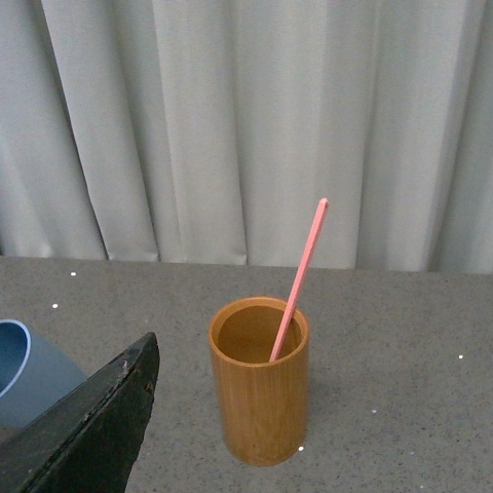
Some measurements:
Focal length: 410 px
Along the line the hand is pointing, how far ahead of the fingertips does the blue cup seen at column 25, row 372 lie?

About 14.4 cm.

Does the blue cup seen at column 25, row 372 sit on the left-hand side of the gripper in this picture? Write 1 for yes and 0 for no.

1

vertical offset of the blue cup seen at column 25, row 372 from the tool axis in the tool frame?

Down 16.5 cm.

